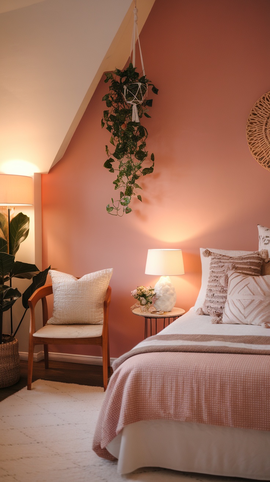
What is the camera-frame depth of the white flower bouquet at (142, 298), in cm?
320.5
